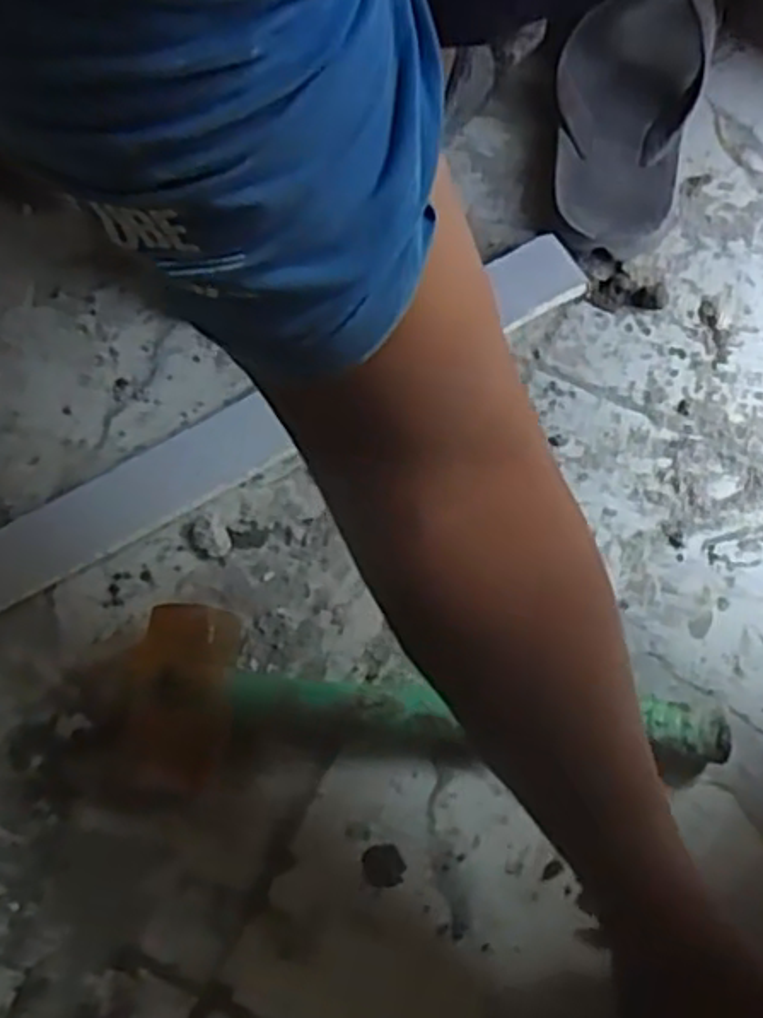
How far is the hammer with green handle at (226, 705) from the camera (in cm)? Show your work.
Edge pixels: (114, 725), (729, 725)
Physical span ≈ 32.3 cm
Apparent span = 729 - 114 = 615 px
Focal length ≈ 980 px
Distance = focal length * physical span / apparent span = 980 * 32.3 / 615 = 51.5 cm
